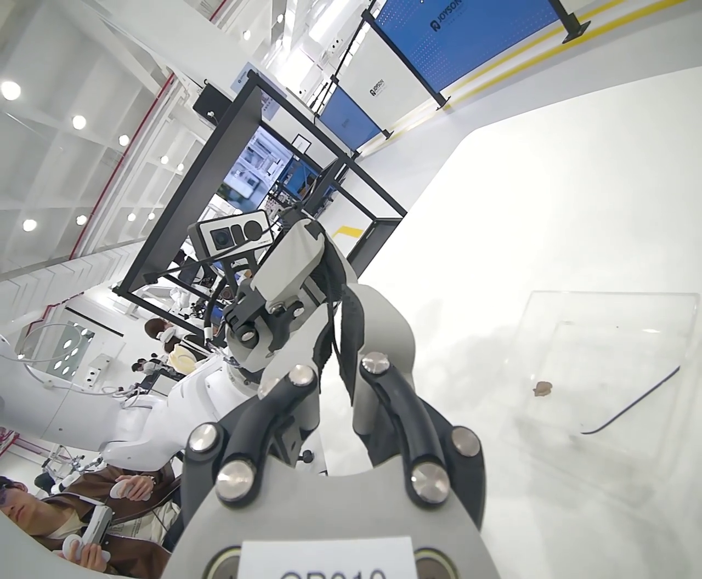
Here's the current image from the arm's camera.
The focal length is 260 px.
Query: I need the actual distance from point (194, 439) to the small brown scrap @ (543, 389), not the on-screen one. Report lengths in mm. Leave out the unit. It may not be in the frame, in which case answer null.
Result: 235
